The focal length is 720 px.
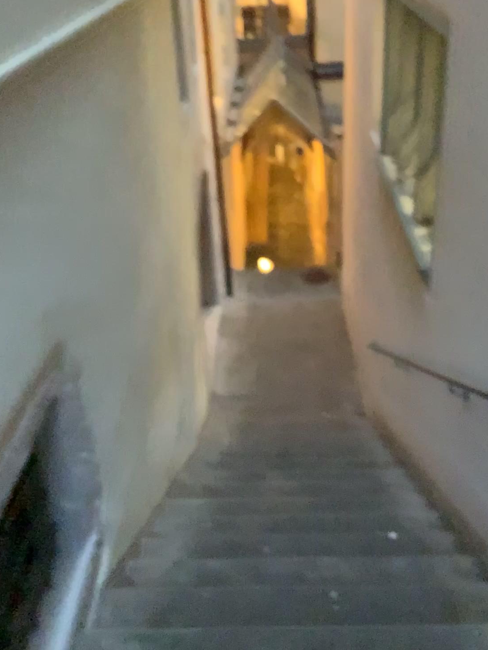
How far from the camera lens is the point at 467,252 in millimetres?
3278

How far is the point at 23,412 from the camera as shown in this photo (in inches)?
82.0

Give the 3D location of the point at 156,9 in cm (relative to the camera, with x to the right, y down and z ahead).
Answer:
(-54, -197, 453)

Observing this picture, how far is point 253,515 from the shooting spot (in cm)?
405

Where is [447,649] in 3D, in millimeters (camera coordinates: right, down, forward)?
(678, 1082, 2380)

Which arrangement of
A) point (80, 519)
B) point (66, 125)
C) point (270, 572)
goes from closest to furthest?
point (66, 125)
point (80, 519)
point (270, 572)

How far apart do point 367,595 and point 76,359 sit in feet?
4.82

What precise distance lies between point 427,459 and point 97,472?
2380 mm

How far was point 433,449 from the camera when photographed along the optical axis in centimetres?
425

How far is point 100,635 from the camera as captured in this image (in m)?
2.59

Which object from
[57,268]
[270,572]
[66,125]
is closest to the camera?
[57,268]

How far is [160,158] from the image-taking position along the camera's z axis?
450 centimetres

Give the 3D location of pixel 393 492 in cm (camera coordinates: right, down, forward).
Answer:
(91, 102, 436)

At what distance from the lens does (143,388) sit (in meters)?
3.79

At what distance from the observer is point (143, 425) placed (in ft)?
12.5

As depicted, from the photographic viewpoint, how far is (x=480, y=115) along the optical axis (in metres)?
3.00

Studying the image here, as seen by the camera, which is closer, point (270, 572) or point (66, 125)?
point (66, 125)

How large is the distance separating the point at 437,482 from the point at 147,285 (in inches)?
78.5

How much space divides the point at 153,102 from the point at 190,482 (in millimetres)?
2497

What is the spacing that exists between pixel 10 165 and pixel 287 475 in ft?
11.2

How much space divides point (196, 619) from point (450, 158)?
2418 millimetres

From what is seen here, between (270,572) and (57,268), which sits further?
(270,572)
